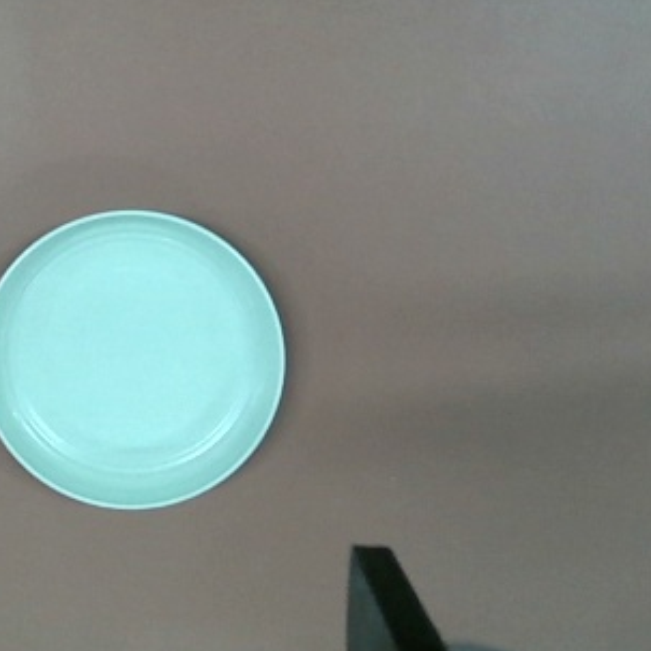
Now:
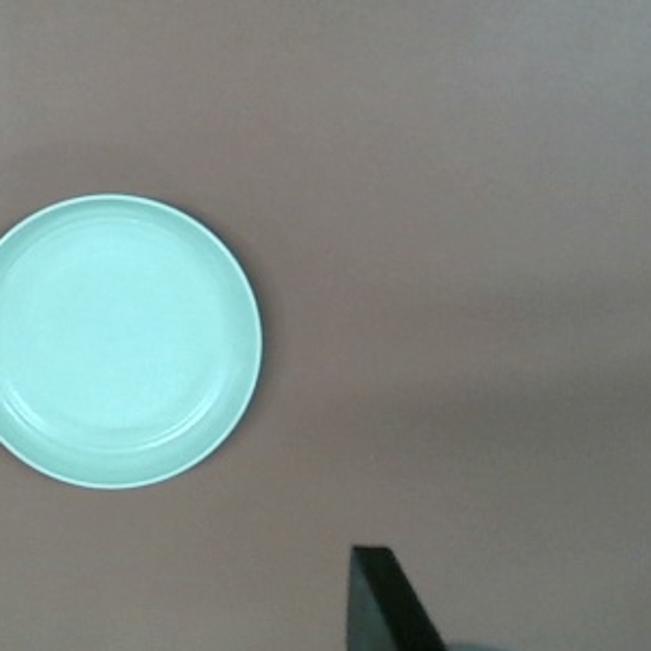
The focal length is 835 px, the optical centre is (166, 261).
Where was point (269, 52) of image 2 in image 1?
[296, 68]
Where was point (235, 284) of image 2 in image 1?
[258, 301]
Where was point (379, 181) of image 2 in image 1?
[405, 199]
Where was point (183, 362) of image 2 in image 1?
[204, 380]
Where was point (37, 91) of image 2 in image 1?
[59, 104]
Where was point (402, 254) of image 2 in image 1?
[428, 274]
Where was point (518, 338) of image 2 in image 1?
[544, 360]
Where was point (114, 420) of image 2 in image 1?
[133, 439]
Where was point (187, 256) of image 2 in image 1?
[210, 274]
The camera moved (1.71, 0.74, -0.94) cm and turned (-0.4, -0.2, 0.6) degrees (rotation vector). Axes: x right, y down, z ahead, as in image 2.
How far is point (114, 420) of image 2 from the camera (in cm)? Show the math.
Match in image 1: (133, 439)
Lens distortion: small
With the camera's turn undone = (133, 439) rotated by (0.4, 0.2, -0.6) degrees = (138, 433)
Disparity in x = 138 - 114 = 24 px
Pixels from centre = 138 - 166 = -28 px
Depth = (focal length * move right - pixels from centre * move ahead) / disparity = (835 * 1.71 - (-28) * (-0.94)) / 24 = (1427.85 - 26.32) / 24 = 1401.53 / 24 = 58.4 cm
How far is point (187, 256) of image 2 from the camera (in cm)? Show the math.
Match in image 1: (210, 274)
Lens distortion: small
With the camera's turn undone = (210, 274) rotated by (0.4, 0.2, -0.6) degrees = (213, 268)
Disparity in x = 213 - 187 = 26 px
Pixels from centre = 213 - 166 = 47 px
Depth = (focal length * move right - pixels from centre * move ahead) / disparity = (835 * 1.71 - 47 * (-0.94)) / 26 = (1427.85 - (-44.18)) / 26 = 1472.03 / 26 = 56.6 cm
